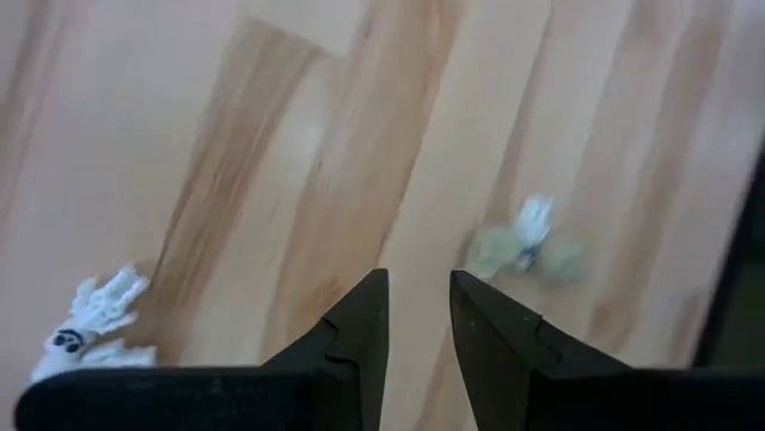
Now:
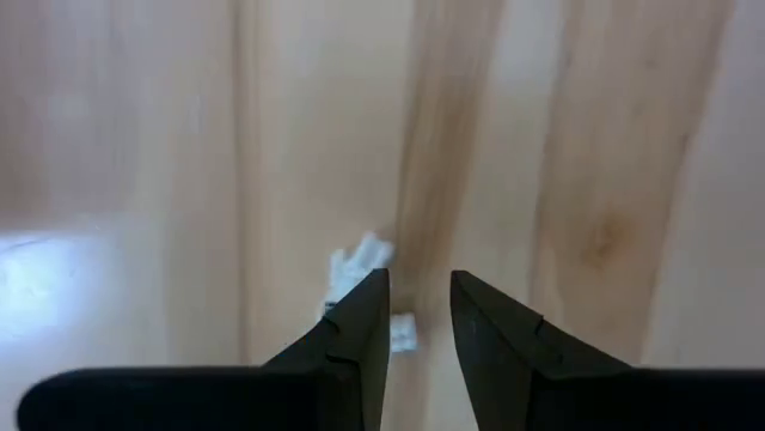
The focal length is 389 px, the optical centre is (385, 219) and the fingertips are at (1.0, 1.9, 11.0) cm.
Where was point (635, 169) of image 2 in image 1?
[351, 252]
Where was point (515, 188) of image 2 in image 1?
[266, 250]
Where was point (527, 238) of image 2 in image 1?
[270, 290]
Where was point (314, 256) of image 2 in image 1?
[60, 282]
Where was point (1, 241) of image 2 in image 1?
out of view
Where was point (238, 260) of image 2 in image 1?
out of view
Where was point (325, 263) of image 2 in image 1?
[71, 290]
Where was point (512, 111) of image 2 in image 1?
[273, 194]
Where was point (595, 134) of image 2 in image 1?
[329, 224]
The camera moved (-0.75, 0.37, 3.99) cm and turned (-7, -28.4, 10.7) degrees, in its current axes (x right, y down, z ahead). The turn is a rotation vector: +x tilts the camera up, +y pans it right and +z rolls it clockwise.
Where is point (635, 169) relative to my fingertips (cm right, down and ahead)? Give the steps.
Same point in image 1: (351, 252)
Lens distortion: small
Corrected for the turn = (351, 252) rotated by (7, 28.4, -10.7) degrees = (555, 191)
Parallax in x = 555 - 635 = -80 px
Pixels from centre = 555 - 385 = 170 px
Depth = (focal length * move right - pixels from centre * move ahead) / parallax = (389 * (-0.75) - 170 * 3.99) / (-80) = (-291.75 - 678.3) / (-80) = -970.05 / (-80) = 12.1 cm
Right of the camera = (x - centre x) * depth / focal length = (635 - 385) * 12.1 / 389 = 7.8 cm
Down from the camera = (y - centre y) * depth / focal length = (169 - 219) * 12.1 / 389 = -1.6 cm
From the fingertips = (right, down, depth) - fingertips = (7.8, -1.6, 12.1) - (1.0, 1.9, 11.0) = (6.8, -3.5, 1.1) cm
Between the fingers? no
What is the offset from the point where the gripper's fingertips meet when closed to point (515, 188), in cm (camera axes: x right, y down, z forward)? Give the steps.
Same point in image 1: (266, 250)
Lens distortion: small
Corrected for the turn = (266, 250) rotated by (7, 28.4, -10.7) degrees = (466, 204)
Parallax in x = 466 - 515 = -49 px
Pixels from centre = 466 - 385 = 81 px
Depth = (focal length * move right - pixels from centre * move ahead) / parallax = (389 * (-0.75) - 81 * 3.99) / (-49) = (-291.75 - 323.19) / (-49) = -614.94 / (-49) = 12.5 cm
Right of the camera = (x - centre x) * depth / focal length = (515 - 385) * 12.5 / 389 = 4.2 cm
Down from the camera = (y - centre y) * depth / focal length = (188 - 219) * 12.5 / 389 = -1.0 cm
From the fingertips = (right, down, depth) - fingertips = (4.2, -1.0, 12.5) - (1.0, 1.9, 11.0) = (3.2, -2.9, 1.5) cm
Between the fingers? no
